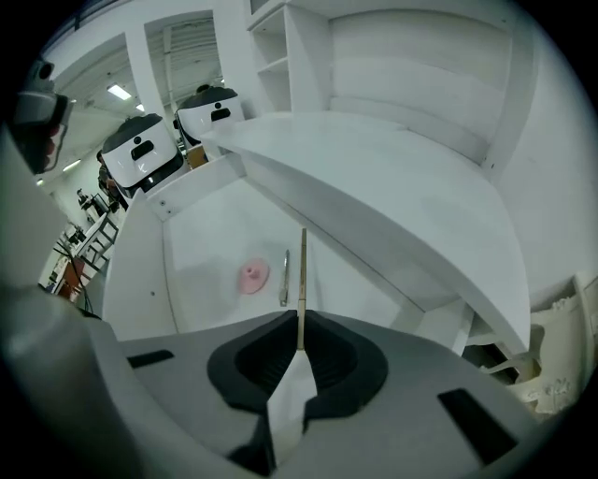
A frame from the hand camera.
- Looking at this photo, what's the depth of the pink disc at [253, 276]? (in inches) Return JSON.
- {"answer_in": 7.6}
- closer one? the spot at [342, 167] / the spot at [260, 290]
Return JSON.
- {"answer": "spot at [342, 167]"}
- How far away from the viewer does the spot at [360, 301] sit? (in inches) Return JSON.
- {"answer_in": 6.8}
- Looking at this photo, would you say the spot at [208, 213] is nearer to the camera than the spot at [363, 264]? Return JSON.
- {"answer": false}
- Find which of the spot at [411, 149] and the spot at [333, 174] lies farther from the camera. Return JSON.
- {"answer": "spot at [411, 149]"}
